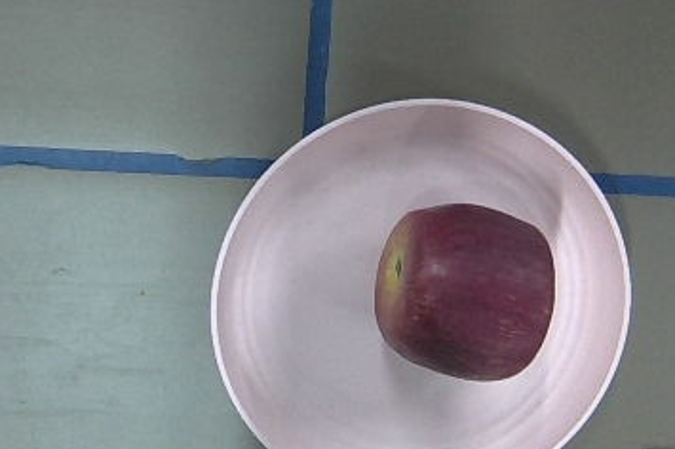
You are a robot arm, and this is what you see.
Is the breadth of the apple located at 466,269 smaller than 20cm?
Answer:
yes
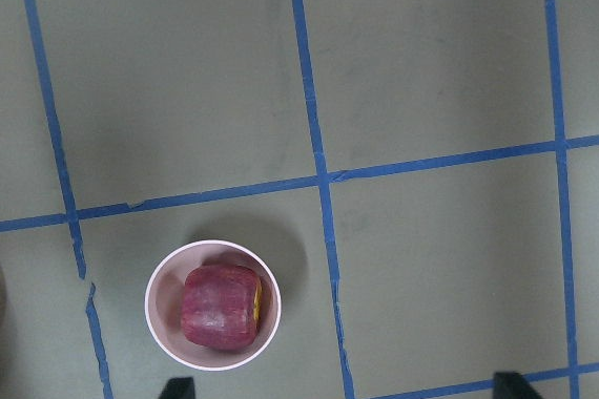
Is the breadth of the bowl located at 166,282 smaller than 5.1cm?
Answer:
no
